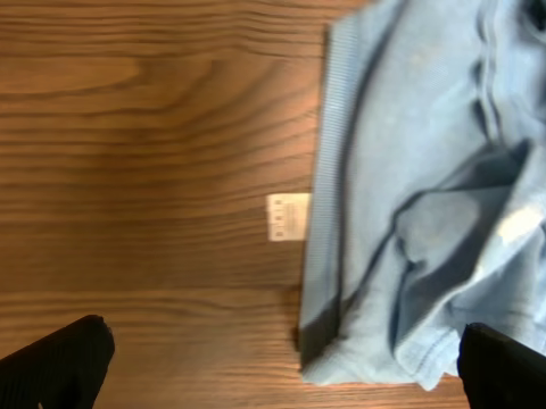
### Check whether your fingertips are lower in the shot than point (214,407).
no

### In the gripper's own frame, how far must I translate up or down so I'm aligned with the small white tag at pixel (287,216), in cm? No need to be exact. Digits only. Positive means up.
-2

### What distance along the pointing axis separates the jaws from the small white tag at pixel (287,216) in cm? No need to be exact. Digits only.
11

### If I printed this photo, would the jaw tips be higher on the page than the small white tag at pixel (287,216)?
no

